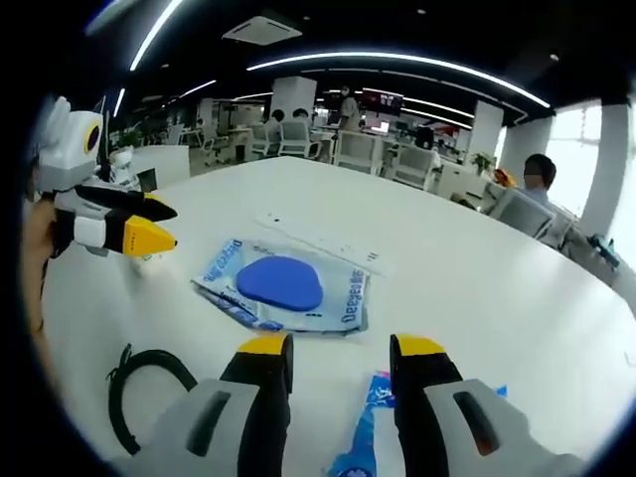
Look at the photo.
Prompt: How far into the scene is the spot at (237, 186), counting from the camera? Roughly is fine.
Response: roughly 57cm

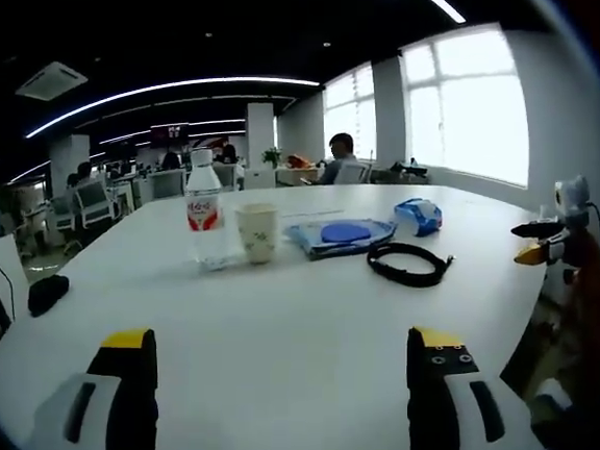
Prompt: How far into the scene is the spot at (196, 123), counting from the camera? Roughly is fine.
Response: roughly 522cm

